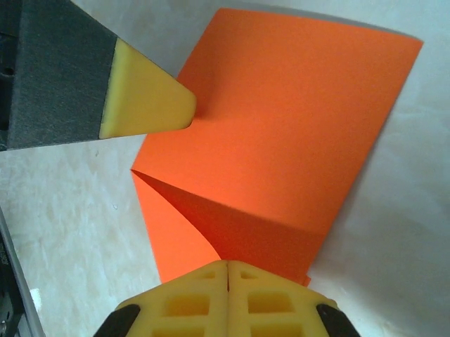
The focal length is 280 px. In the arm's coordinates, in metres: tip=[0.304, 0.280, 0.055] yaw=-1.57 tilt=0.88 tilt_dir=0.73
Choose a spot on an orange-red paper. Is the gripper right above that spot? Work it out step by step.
Orange-red paper: pixel (249, 185)
Spot straight below the gripper: (268, 264)
Gap right in the image: about -0.008 m
Gap up in the image: about 0.033 m
Image right, in the arm's axes = (cos(yaw), sin(yaw)) = (cos(-1.57), sin(-1.57)) = (0.001, -1.000)
Image up, in the arm's axes = (-sin(yaw), cos(yaw)) = (1.000, 0.001)
Move = gap right * image right + gap up * image up = -0.008 * (0.001, -1.000) + 0.033 * (1.000, 0.001) = (0.033, 0.008) m
Goal = tip + move = (0.304, 0.280) + (0.033, 0.008) = (0.337, 0.288) m
Length of the move = sqrt(0.033^2 + 0.008^2) = 0.034 m
Lined up (within 0.02 m)? 0.034 >= 0.02, so no
